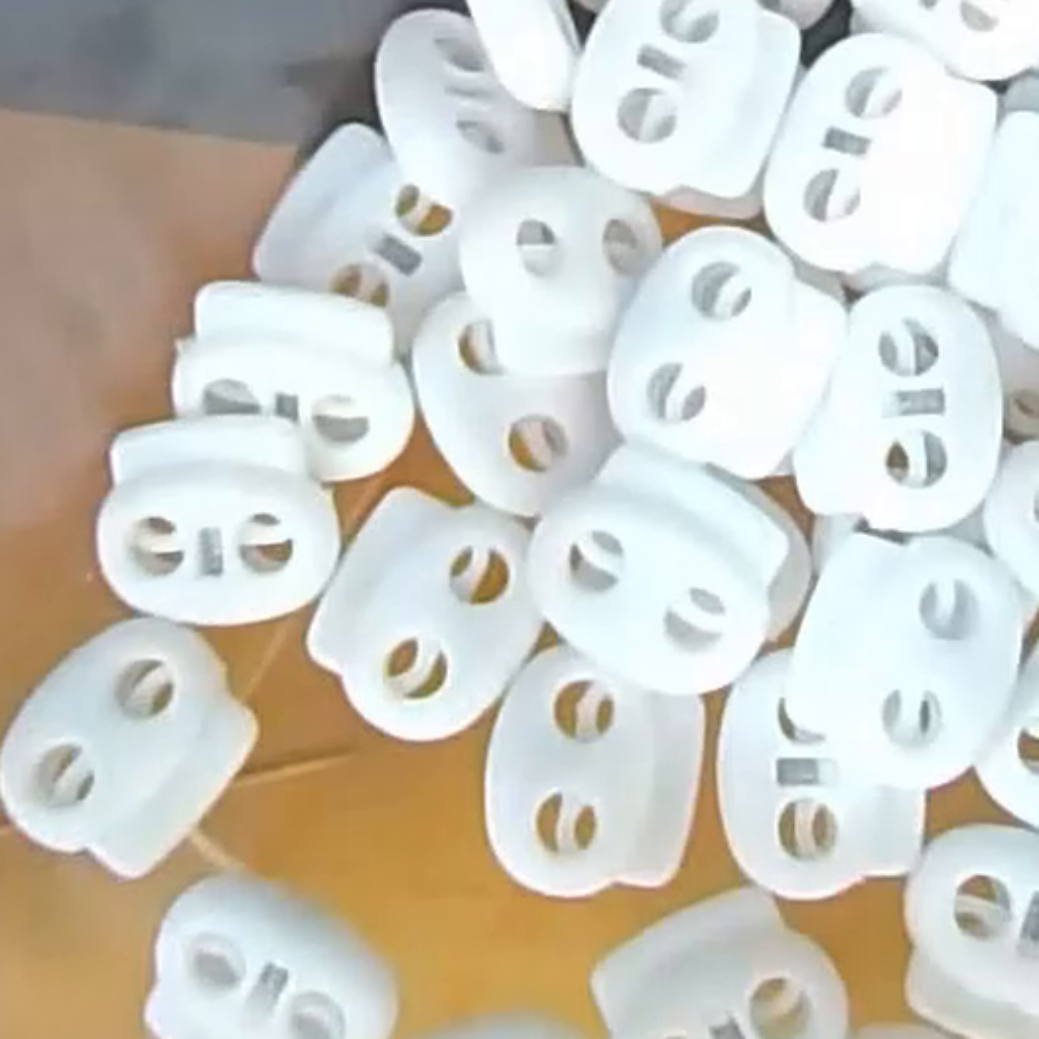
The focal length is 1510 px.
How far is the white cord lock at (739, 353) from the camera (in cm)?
13.5
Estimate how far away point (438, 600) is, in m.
0.14
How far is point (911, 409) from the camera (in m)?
0.13
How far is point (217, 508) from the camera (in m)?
0.14
